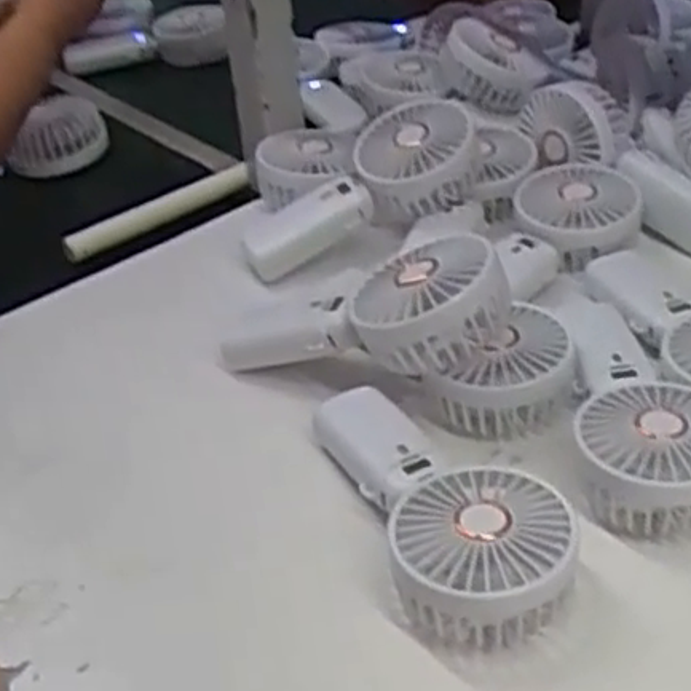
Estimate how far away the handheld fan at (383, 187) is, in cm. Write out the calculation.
Edge pixels: (244, 237), (478, 139)
Real size ≈ 18.2 cm
Size in the image = sqrt((478 - 244)^2 + (237 - 139)^2) = 254 px
Focal length ≈ 1060 px
Distance from the camera = focal length * real size / size in the image = 1060 * 18.2 / 254 = 76.0 cm
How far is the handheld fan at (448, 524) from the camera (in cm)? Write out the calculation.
Edge pixels: (372, 387), (502, 647)
Real size ≈ 14.5 cm
Size in the image = sqrt((502 - 372)^2 + (647 - 387)^2) = 291 px
Distance from the camera = focal length * real size / size in the image = 1060 * 14.5 / 291 = 52.8 cm
